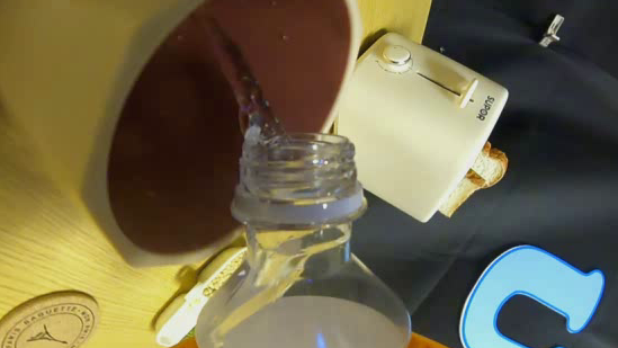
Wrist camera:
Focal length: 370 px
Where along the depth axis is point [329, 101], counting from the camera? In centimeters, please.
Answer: Approx. 11.0cm
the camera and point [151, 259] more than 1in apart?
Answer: Yes
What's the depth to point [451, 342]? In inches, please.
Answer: Approx. 22.1in
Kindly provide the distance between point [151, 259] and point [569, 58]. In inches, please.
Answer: Approx. 44.2in
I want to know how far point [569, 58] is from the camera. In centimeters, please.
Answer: Approx. 79.6cm
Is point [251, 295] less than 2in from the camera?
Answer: No
